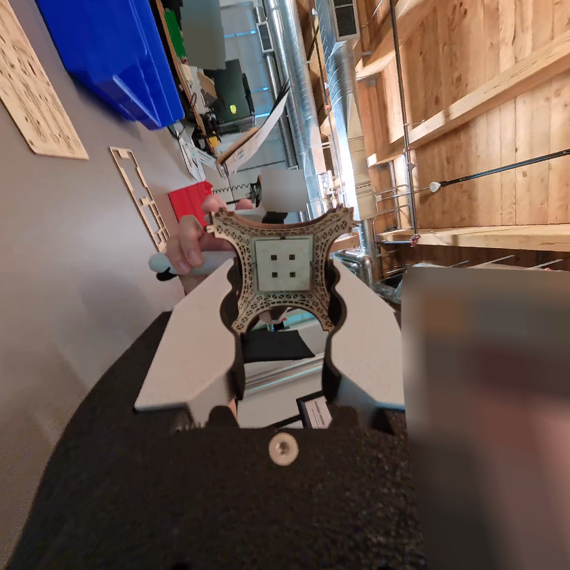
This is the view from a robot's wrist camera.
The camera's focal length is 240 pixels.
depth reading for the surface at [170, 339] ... 0.3 ft
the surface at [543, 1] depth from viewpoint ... 5.9 ft
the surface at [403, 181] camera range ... 12.2 ft
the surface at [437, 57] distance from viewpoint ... 8.8 ft
